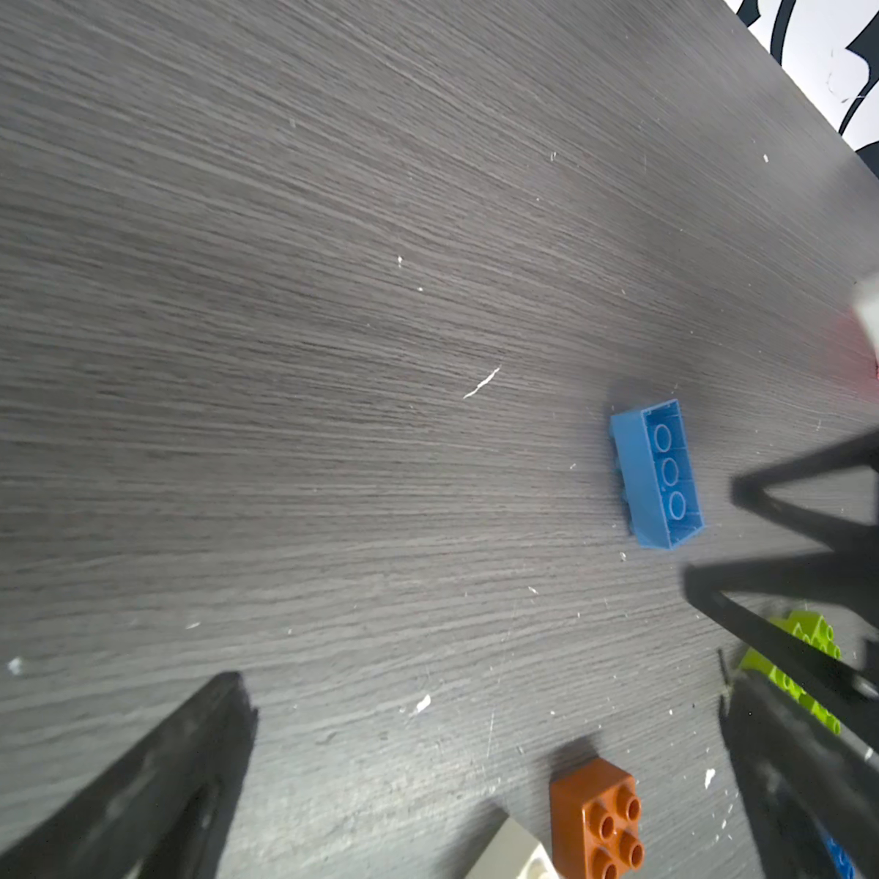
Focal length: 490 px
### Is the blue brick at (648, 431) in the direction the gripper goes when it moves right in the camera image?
Yes.

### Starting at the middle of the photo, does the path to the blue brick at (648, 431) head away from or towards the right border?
Towards.

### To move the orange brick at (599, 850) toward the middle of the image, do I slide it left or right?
Left.

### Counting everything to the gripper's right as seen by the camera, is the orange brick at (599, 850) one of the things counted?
Yes.

